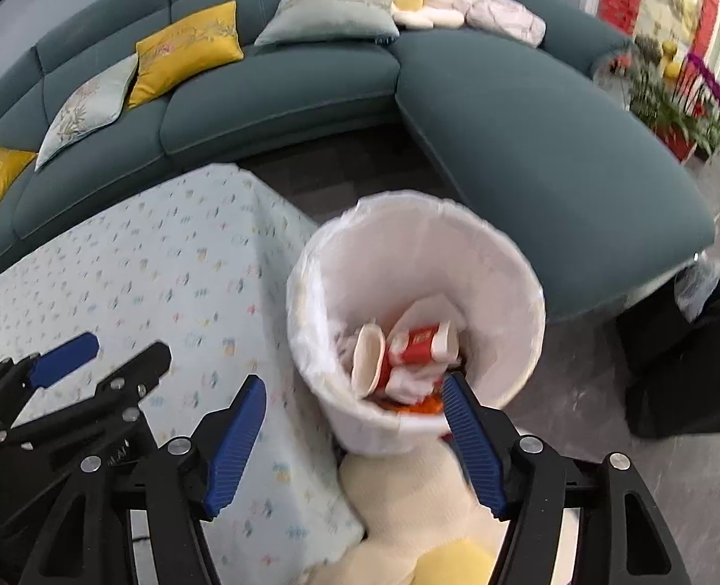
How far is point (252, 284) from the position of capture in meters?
0.354

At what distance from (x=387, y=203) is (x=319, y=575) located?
0.439m

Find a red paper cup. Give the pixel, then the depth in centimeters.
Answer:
(419,344), 42.9 centimeters

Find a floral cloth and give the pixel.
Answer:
[151,271]

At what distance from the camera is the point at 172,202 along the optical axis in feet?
1.440

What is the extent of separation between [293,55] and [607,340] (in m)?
1.231

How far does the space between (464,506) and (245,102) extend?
3.210 ft

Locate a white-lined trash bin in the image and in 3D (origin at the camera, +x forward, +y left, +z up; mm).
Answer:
(480,255), at (377, -145, 45)

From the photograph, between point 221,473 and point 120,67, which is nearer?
point 221,473

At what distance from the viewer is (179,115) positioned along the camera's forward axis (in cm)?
72.2

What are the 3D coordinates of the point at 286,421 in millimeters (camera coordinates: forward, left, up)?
(287, 69, -121)

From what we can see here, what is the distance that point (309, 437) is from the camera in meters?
0.324

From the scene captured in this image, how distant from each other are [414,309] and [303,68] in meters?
0.736

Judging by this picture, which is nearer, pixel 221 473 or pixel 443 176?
pixel 221 473

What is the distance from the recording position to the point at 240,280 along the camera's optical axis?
0.356 meters

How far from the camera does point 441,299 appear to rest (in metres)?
0.470

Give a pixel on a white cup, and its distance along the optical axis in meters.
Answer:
[369,360], 0.410 meters

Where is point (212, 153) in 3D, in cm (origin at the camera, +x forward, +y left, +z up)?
(81.6, 42.1, 40.0)

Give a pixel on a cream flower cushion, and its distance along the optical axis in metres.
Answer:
[421,536], 0.307 metres

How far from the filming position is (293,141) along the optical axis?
0.903 meters

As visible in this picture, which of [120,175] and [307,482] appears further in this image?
[120,175]

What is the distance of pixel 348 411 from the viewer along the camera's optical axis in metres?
0.254
